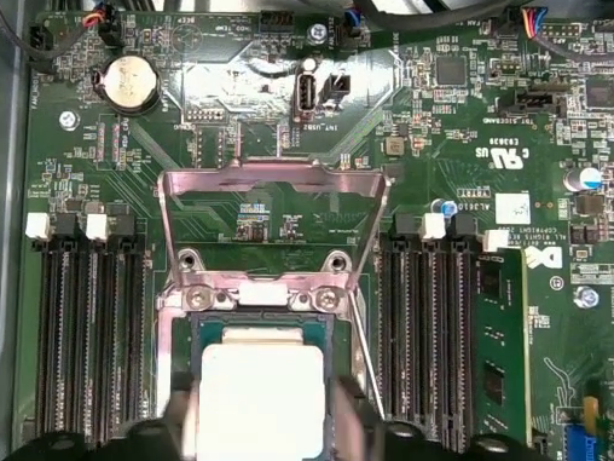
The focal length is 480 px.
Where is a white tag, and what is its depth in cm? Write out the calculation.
Pixel: (510, 208)
Edges: (496, 208), (529, 208)
Size in the image = 529 − 496 = 33 px
Real size ≈ 1.3 cm
Depth = focal length × real size / size in the image = 480 × 1.3 / 33 = 18.9 cm
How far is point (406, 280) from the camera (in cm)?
17.4
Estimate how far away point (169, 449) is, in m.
0.097
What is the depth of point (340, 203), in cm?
18.0
